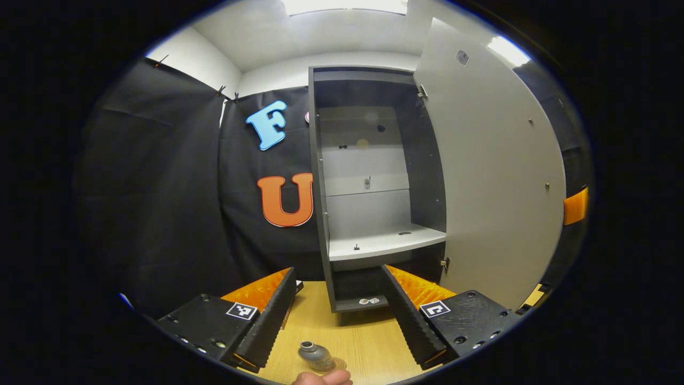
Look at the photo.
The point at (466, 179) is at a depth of 32.0 cm.
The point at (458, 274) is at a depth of 33.5 cm.
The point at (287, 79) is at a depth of 87.4 cm.
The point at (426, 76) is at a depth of 34.4 cm.
